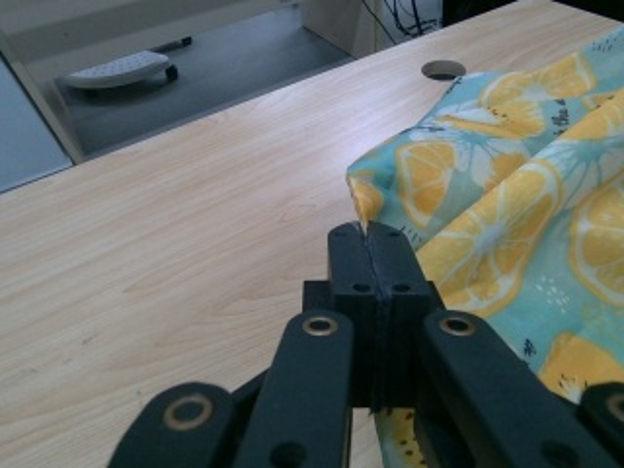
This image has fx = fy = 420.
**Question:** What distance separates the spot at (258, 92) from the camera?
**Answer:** 163.3 centimetres

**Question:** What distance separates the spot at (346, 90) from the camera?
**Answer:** 46.5 centimetres

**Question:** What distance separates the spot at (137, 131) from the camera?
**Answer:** 153.1 centimetres

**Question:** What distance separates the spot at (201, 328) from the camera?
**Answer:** 28.0 centimetres

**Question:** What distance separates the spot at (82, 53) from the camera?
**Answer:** 119.1 centimetres

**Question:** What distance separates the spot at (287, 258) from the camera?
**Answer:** 31.2 centimetres

